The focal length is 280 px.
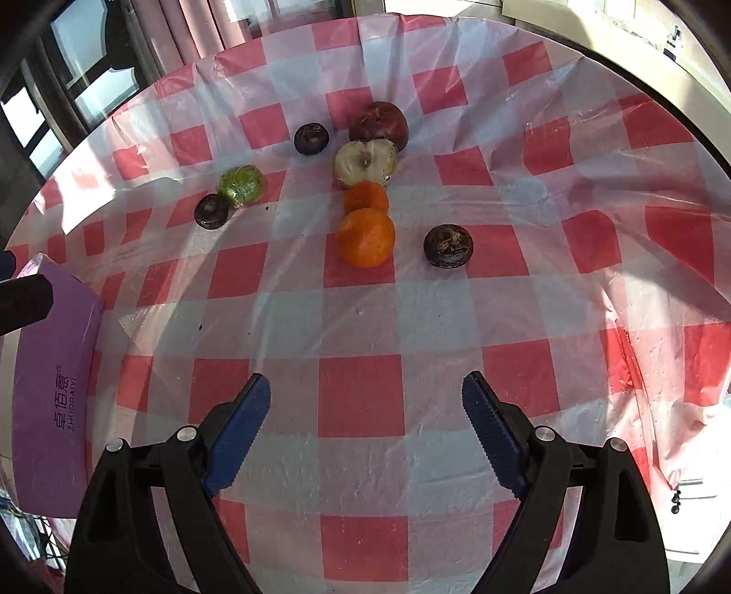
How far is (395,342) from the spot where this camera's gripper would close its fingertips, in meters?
0.069

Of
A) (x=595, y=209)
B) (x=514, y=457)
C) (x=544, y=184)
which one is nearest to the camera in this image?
(x=514, y=457)

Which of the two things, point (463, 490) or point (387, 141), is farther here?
point (387, 141)

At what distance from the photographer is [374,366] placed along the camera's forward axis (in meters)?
0.189

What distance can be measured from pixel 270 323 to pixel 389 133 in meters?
0.217

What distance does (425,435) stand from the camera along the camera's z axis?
165mm

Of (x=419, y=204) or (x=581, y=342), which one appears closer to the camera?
(x=581, y=342)

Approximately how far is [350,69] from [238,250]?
0.772ft

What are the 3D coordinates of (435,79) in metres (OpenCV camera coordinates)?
(0.078, -0.254, 0.237)

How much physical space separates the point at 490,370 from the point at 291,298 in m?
0.159

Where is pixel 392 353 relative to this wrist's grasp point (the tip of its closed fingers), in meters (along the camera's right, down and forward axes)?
(0.016, -0.002, 0.062)

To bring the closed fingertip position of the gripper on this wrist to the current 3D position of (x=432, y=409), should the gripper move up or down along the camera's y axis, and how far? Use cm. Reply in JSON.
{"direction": "down", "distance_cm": 3.3}

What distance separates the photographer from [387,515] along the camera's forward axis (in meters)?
0.143

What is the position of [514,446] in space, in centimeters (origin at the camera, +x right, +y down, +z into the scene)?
(4.3, 4.1, 6.6)

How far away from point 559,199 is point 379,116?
0.649ft

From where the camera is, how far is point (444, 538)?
13.0cm

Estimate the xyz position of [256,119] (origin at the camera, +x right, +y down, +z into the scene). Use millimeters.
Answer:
(-137, -228, 275)

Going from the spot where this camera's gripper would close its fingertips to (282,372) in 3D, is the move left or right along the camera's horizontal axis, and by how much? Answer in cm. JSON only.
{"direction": "left", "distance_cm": 6.2}

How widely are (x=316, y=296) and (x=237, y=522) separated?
19.0 cm

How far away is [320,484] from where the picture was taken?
0.156m

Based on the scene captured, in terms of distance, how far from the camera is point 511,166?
9.19 inches

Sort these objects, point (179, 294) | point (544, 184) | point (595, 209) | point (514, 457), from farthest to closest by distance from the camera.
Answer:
point (179, 294)
point (544, 184)
point (595, 209)
point (514, 457)

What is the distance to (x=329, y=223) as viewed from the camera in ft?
0.821

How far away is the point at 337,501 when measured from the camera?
150 mm

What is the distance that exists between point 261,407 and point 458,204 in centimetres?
23.7

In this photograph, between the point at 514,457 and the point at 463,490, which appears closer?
the point at 514,457

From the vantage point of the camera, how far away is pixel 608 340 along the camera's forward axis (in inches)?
6.73
